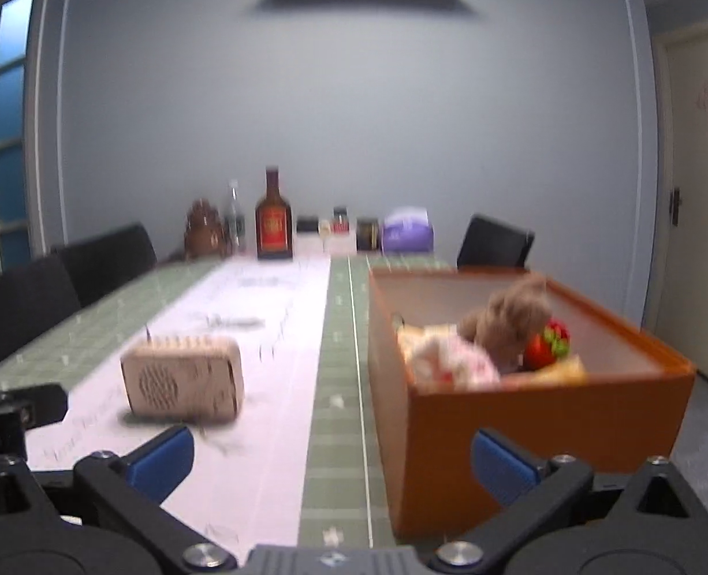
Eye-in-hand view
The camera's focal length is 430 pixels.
<question>Order point x=97, y=201 and point x=422, y=453 by distance to the camera: which is closest?</question>
<answer>point x=422, y=453</answer>
<question>Which is closer to the camera if you compare point x=228, y=469 and point x=262, y=102?</question>
<answer>point x=228, y=469</answer>
<question>In the actual world, point x=211, y=155 is how far from point x=97, y=201 in cm?</question>
<answer>44</answer>
<question>So how far away from us is point x=211, y=155 in this picture in cm?</question>
<answer>124</answer>
<question>In terms of distance to the camera, which is greater: point x=556, y=208 or point x=271, y=538?</question>
<answer>point x=556, y=208</answer>
<question>dist point x=422, y=453 to point x=262, y=102 in cm?</question>
<answer>122</answer>
